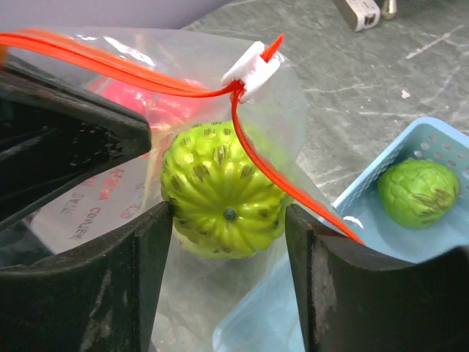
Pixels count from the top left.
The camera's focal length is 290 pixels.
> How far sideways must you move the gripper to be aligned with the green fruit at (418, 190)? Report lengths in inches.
Right 6.8 inches
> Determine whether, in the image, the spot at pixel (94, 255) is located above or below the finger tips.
Below
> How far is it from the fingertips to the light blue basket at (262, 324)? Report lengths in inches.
8.2 inches
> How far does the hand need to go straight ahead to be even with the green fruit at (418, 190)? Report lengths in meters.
0.079 meters
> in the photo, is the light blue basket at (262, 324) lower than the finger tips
Yes
